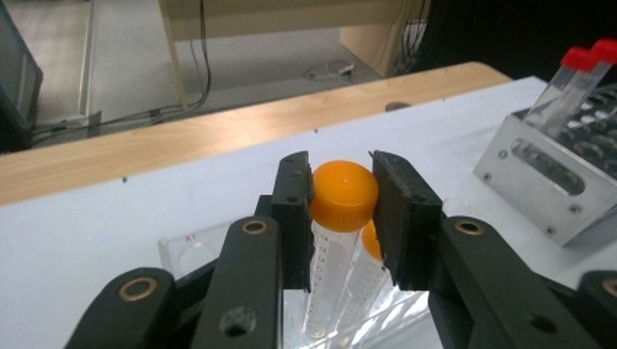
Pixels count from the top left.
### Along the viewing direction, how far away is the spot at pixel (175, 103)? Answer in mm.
1588 millimetres.

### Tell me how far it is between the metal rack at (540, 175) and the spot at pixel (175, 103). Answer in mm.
1619 millimetres.

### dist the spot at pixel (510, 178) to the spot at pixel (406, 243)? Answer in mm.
272 millimetres.

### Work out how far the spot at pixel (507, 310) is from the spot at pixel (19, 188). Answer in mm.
392 millimetres.

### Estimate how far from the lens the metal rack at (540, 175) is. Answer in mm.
270 millimetres.

